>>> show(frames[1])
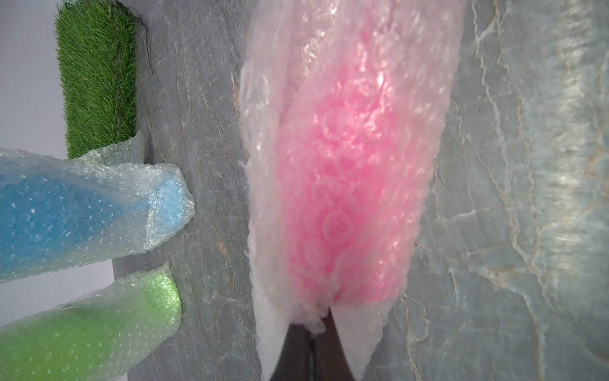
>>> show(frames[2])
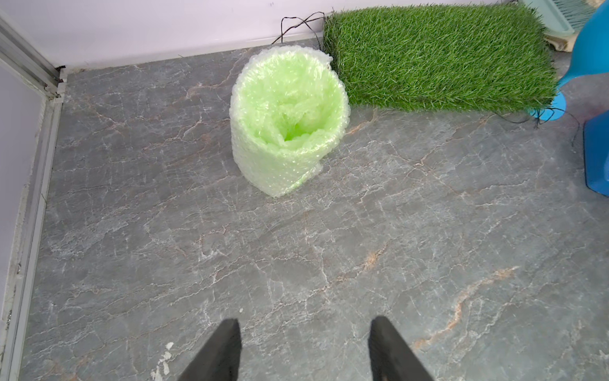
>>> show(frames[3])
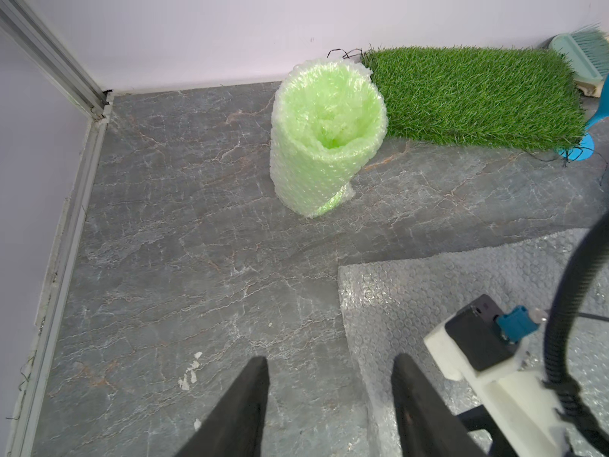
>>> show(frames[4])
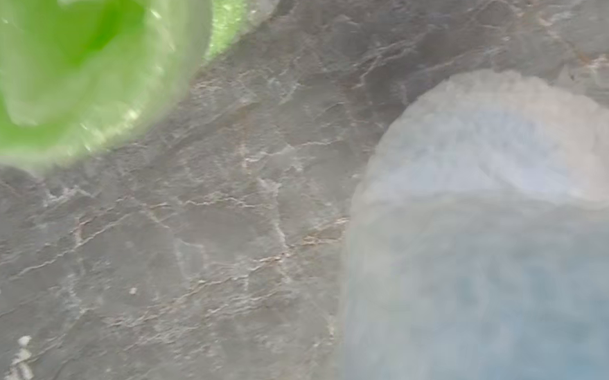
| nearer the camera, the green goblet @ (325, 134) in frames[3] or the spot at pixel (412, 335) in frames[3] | the green goblet @ (325, 134) in frames[3] |
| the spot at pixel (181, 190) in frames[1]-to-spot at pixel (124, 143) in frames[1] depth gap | 4.5 centimetres |
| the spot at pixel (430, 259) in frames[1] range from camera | 15.0 centimetres |
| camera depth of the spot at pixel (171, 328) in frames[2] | 30.7 centimetres |
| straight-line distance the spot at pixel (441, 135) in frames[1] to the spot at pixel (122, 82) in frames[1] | 42.0 centimetres |
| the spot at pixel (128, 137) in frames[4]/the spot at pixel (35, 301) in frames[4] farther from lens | the spot at pixel (35, 301) in frames[4] |
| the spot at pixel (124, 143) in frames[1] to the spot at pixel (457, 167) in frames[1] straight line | 41.7 centimetres |
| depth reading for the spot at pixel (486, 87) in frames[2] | 38.2 centimetres |
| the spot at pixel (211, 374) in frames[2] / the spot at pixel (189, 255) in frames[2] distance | 29.4 centimetres |
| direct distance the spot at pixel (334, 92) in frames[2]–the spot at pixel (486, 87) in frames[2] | 29.5 centimetres |
